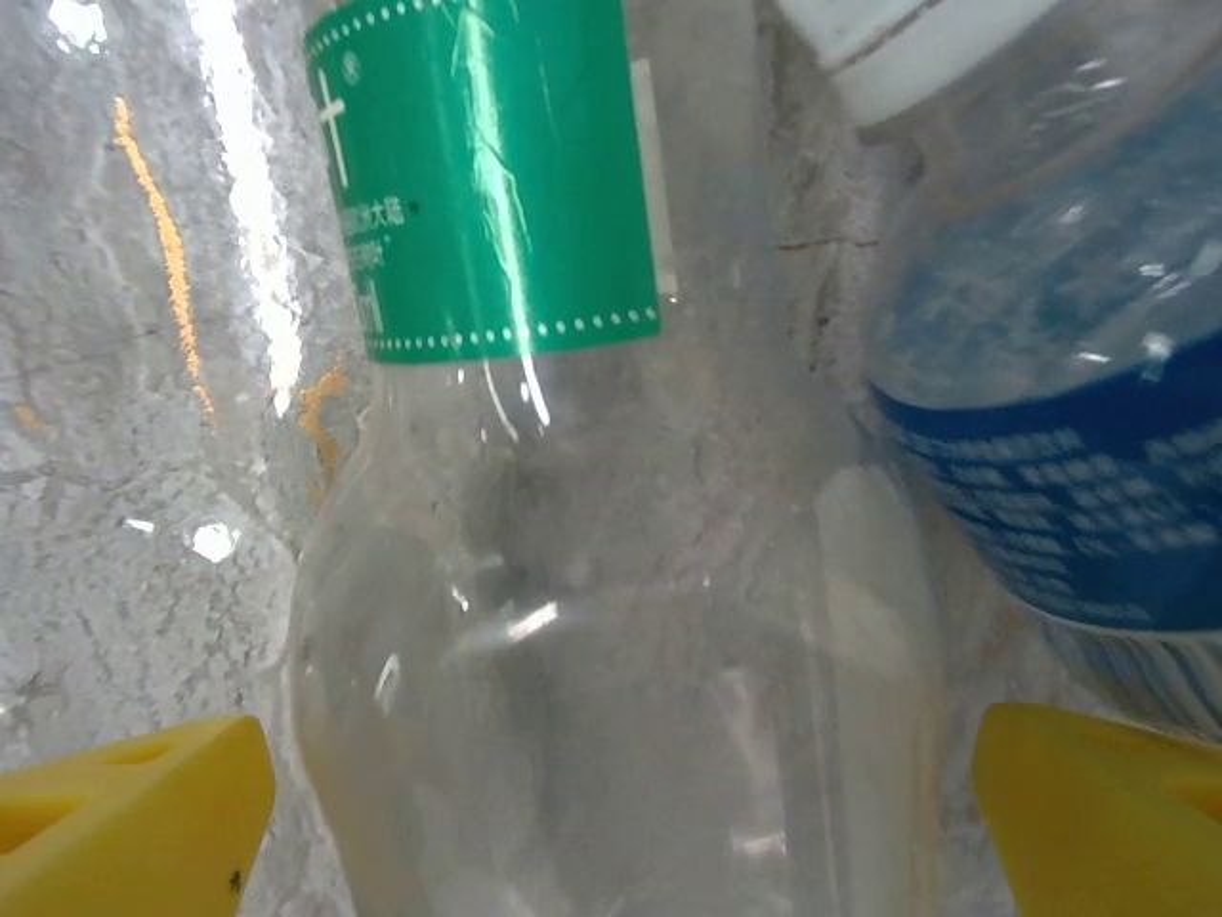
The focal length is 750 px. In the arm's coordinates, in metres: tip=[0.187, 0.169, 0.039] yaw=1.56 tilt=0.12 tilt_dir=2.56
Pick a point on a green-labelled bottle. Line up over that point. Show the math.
Green-labelled bottle: pixel (573, 574)
Where the gripper would land: (607, 619)
Gap right in the image ≈ -0.005 m
Gap up in the image ≈ 0.009 m
Image right, in the arm's axes = (cos(yaw), sin(yaw)) = (cos(1.56), sin(1.56)) = (0.011, 1.000)
Image up, in the arm's axes = (-sin(yaw), cos(yaw)) = (-1.000, 0.011)
Move = gap right · image right + gap up · image up = -0.005 · (0.011, 1.000) + 0.009 · (-1.000, 0.011) = (-0.009, -0.005) m
Goal = tip + move = (0.187, 0.169) + (-0.009, -0.005) = (0.178, 0.164) m
Length of the move = √((-0.009)² + (-0.005)²) = 0.010 m
Lined up before moving (within 0.02 m)? 0.010 < 0.02, so yes
